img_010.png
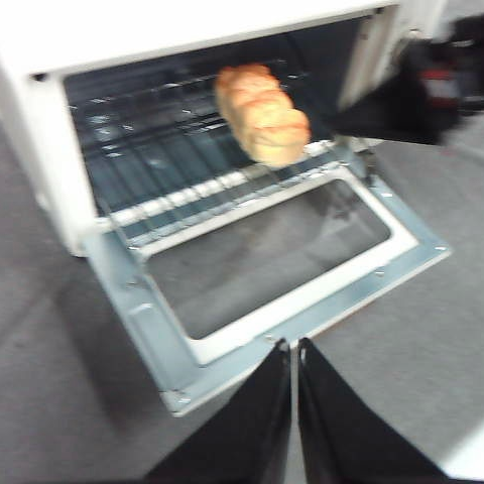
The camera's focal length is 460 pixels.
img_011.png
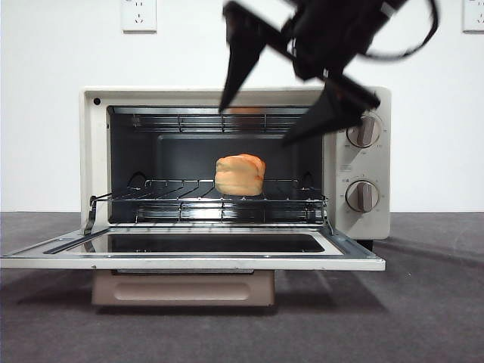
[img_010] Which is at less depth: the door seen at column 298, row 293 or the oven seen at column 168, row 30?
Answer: The oven
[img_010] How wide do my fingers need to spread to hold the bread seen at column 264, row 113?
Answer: About 62 millimeters
